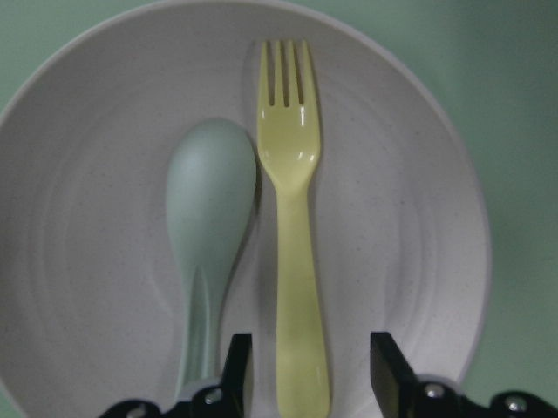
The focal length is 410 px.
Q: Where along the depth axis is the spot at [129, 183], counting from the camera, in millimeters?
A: 173 millimeters, roughly.
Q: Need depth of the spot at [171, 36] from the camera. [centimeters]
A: 15.1 centimeters or so.
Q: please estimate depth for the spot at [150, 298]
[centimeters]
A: 17.8 centimeters, roughly.
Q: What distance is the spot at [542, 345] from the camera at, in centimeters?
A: 18.0 centimeters, roughly.
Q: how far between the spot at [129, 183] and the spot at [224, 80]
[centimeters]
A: Around 5.9 centimeters.
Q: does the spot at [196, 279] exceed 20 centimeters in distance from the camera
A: No
